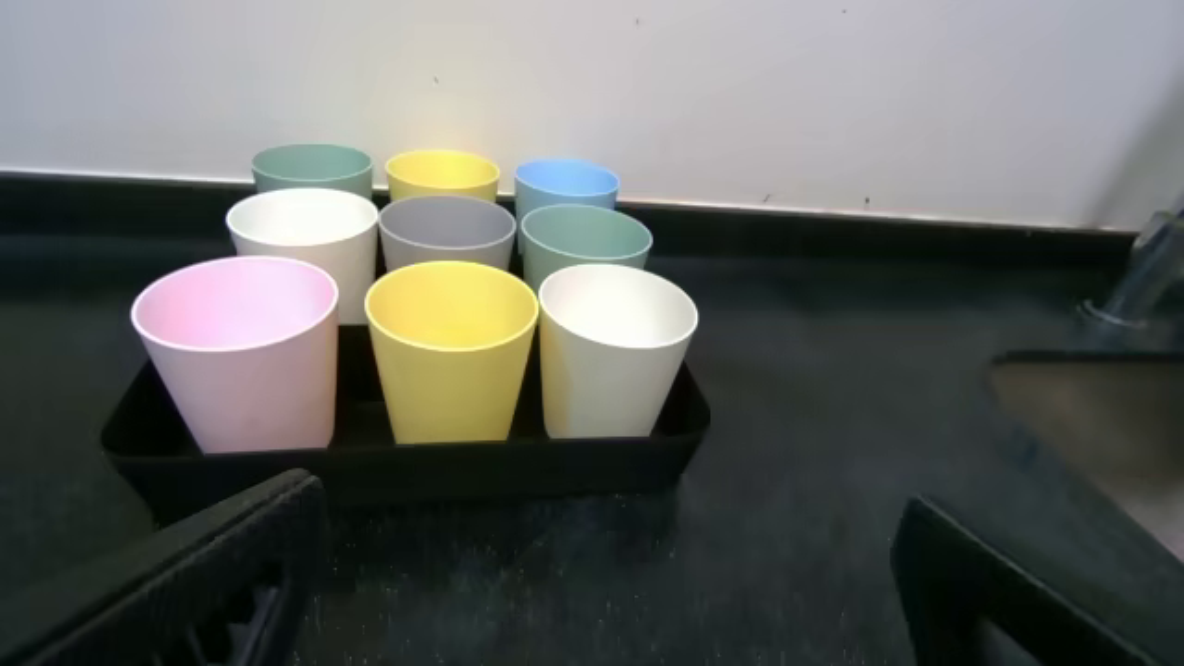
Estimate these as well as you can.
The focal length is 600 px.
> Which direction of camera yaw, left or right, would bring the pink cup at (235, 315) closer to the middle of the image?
left
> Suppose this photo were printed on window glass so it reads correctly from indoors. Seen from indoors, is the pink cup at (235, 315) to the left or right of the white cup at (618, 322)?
left
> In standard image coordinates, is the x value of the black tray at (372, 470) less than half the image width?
yes
